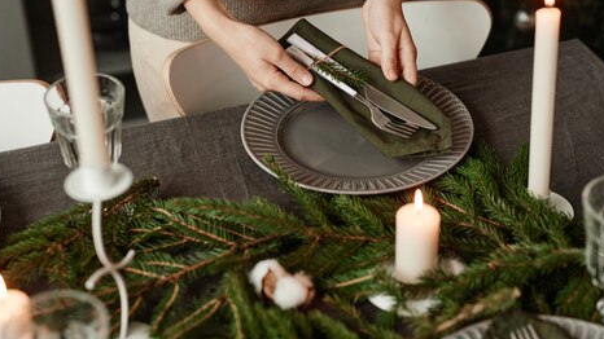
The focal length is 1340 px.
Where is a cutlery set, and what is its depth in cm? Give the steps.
Pixel: (364, 95)
Endpoints: (287, 39), (433, 130)
Size in the image = √((433 − 287)² + (130 − 39)²) = 172 px
True size ≈ 20.6 cm
Distance from the camera = focal length × true size / size in the image = 1340 × 20.6 / 172 = 160.5 cm
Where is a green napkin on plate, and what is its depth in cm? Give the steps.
Pixel: (388, 87)
Endpoints: (289, 30), (440, 152)
Size in the image = √((440 − 289)² + (152 − 30)²) = 194 px
True size ≈ 23.1 cm
Distance from the camera = focal length × true size / size in the image = 1340 × 23.1 / 194 = 159.6 cm
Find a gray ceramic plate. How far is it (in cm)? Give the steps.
Pixel: (342, 145)
Endpoints: (244, 140), (467, 150)
Size in the image = √((467 − 244)² + (150 − 140)²) = 223 px
True size ≈ 26.4 cm
Distance from the camera = focal length × true size / size in the image = 1340 × 26.4 / 223 = 158.6 cm
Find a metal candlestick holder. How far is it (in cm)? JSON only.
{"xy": [97, 194], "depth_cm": 114.5}
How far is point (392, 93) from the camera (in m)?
1.625
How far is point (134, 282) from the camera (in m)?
1.357
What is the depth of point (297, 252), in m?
1.391
